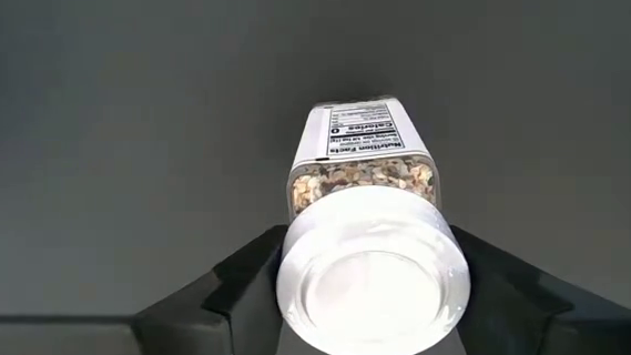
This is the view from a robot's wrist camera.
The camera sees the point at (43, 29) at a depth of 15.8 cm.
The camera sees the point at (223, 227) at a depth of 18.6 cm.
The camera sees the point at (451, 199) at a depth of 18.7 cm.
The camera sees the point at (453, 69) at a depth of 16.8 cm.
The camera sees the point at (61, 162) at a depth of 17.4 cm.
The camera sees the point at (466, 274) at a depth of 7.6 cm.
From the look of it, the point at (370, 223) is 7.4 cm from the camera.
Measured point to point, the point at (223, 227) and the point at (43, 29) are 11.6 cm apart.
